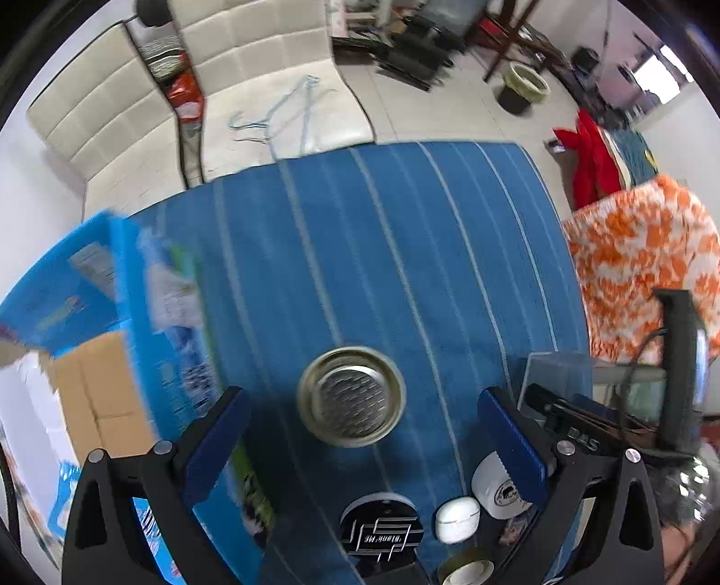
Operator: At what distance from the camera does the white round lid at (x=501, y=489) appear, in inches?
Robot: around 6.8 in
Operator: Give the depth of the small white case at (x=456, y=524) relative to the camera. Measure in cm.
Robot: around 18.4 cm
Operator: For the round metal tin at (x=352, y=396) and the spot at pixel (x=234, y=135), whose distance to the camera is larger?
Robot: the spot at pixel (x=234, y=135)
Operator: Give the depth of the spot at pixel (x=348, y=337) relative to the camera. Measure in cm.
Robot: around 22.2 cm
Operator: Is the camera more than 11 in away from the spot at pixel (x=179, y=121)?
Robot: yes
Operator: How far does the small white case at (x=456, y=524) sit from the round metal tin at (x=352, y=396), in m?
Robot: around 0.172 m
